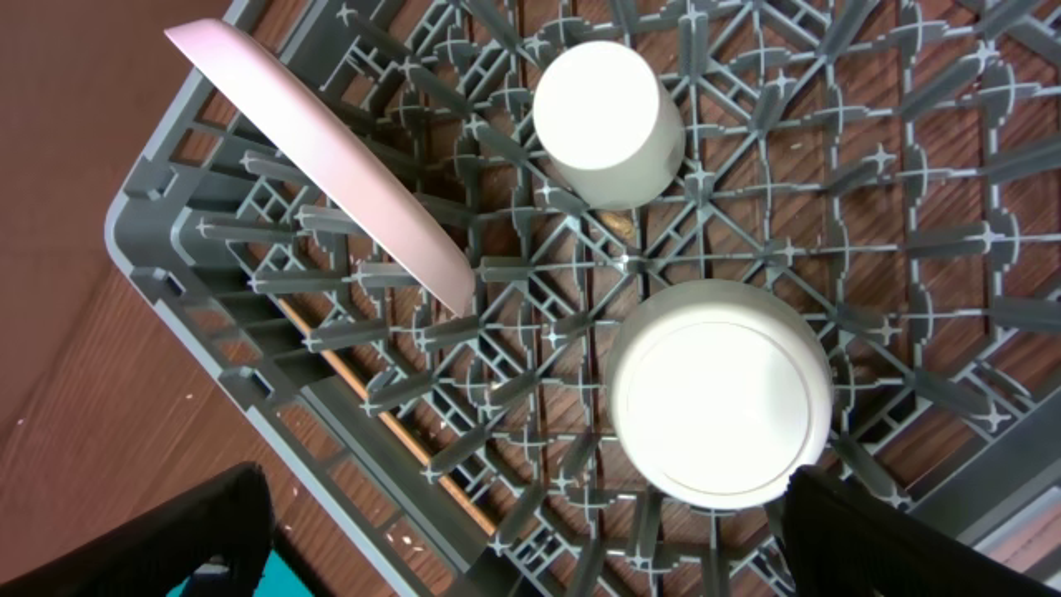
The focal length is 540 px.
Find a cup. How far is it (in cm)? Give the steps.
Pixel: (609, 130)
Edge pixels: (554, 161), (663, 89)
Apparent span = √((663 − 554)² + (161 − 89)²) = 131 px
Physical span ≈ 5.6 cm
Distance = focal length × physical span / apparent span = 540 × 5.6 / 131 = 23.1 cm
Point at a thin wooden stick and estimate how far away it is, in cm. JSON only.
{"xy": [334, 362], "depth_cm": 39.1}
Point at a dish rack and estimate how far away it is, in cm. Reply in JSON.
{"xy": [886, 223], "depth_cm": 30.7}
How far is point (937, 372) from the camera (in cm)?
29.9
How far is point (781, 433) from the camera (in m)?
0.240
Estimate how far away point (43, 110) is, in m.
0.361
